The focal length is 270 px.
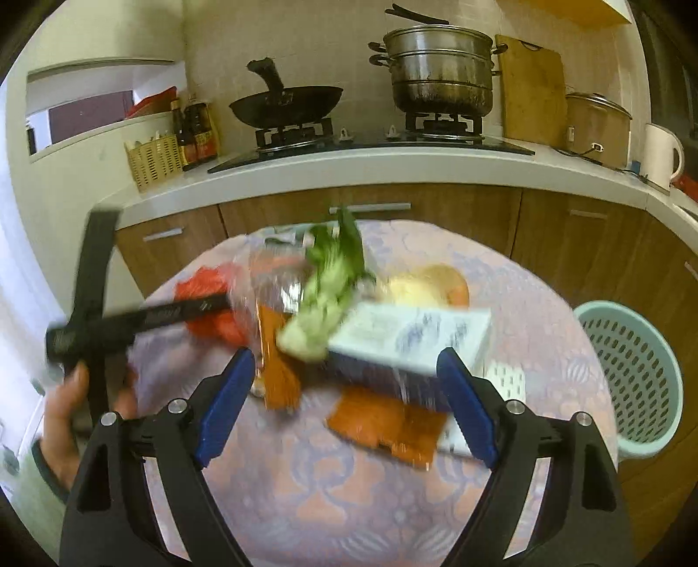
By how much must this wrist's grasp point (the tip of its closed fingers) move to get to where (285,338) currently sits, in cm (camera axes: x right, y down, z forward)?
(-4.2, -0.1, 3.9)

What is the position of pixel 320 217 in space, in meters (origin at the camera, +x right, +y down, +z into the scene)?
(-0.050, -0.121, 0.477)

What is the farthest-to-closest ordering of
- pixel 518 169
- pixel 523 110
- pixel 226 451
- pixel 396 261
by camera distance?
pixel 523 110
pixel 518 169
pixel 396 261
pixel 226 451

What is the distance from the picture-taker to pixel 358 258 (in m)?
0.196

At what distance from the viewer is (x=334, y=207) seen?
459 millimetres

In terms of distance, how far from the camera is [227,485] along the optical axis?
13.5 centimetres

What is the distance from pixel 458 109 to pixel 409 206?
0.340m

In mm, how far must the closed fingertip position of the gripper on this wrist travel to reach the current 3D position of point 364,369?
36

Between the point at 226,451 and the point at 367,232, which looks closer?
the point at 226,451

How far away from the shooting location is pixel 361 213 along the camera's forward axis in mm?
462

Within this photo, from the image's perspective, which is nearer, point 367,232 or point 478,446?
point 478,446

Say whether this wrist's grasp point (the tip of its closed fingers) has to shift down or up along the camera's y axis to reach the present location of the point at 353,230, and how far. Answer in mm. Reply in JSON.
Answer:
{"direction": "up", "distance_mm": 74}

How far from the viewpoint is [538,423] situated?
61 mm

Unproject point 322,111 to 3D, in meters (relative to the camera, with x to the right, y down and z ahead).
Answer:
(-0.067, -0.444, 0.584)

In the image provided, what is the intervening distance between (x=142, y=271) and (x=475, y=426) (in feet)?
2.649

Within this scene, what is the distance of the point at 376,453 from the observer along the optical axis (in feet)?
0.508

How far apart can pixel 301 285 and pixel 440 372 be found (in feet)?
0.439

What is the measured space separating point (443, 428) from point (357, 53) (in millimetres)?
1046

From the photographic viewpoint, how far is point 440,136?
55.5 cm

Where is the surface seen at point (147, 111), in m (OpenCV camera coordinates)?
(-0.685, -0.589, 0.576)

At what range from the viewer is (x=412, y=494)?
0.419 feet

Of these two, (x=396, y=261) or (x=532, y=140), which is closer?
(x=396, y=261)

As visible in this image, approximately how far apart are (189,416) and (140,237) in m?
0.672

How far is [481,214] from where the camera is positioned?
445 mm

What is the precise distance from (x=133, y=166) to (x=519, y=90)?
1325 mm

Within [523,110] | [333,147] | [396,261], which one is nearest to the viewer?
[396,261]

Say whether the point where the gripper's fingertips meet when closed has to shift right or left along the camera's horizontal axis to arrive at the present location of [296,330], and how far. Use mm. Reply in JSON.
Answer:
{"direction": "left", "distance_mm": 35}
